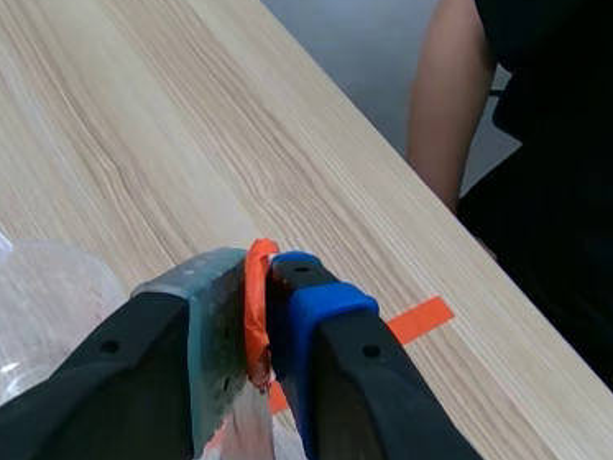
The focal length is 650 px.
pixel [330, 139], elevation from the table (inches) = 0
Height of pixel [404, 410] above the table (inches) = 12
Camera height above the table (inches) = 14
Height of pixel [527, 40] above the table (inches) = 2
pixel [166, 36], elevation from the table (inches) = 0
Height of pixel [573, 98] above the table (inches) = 1
